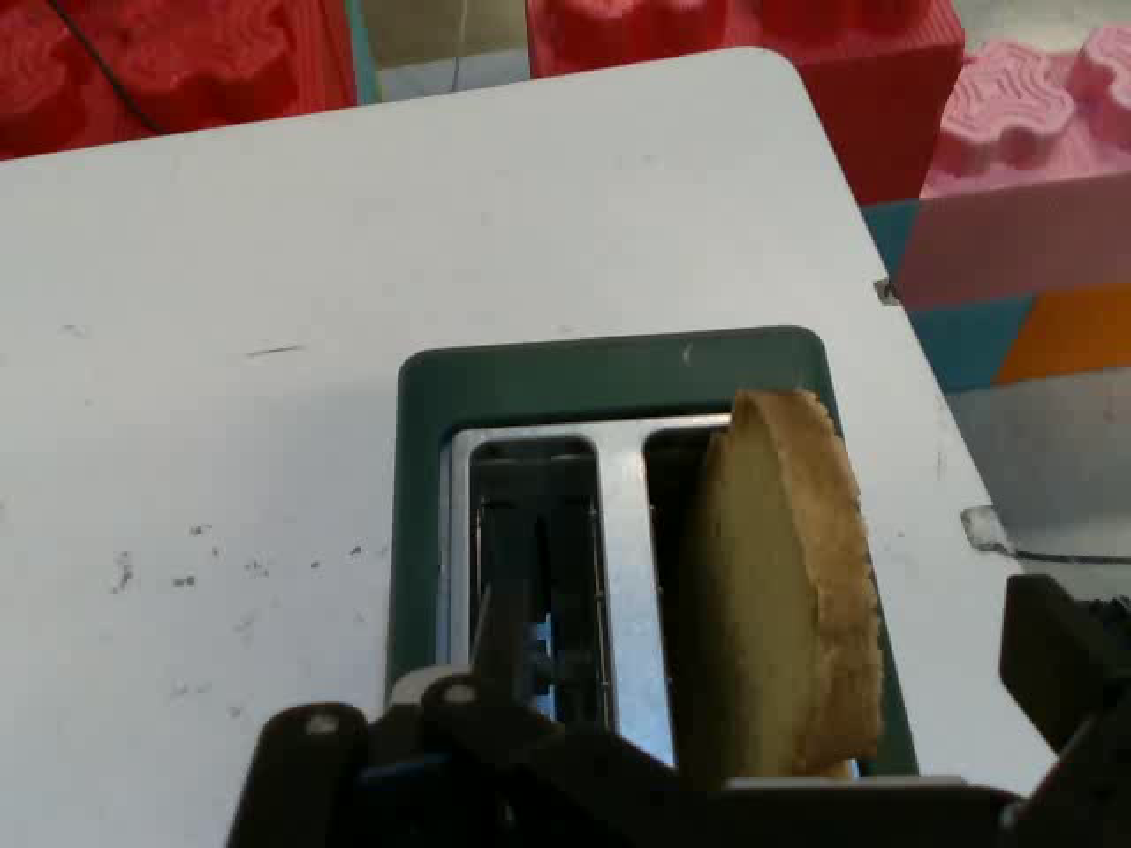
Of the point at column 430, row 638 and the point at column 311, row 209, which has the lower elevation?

the point at column 311, row 209

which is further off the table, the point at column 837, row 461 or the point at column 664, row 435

the point at column 837, row 461

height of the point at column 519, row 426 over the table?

6.2 in

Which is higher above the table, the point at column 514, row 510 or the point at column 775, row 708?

the point at column 775, row 708

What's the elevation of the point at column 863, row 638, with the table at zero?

8.1 in

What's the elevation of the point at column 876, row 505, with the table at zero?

0.0 in

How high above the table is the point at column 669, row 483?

5.3 in

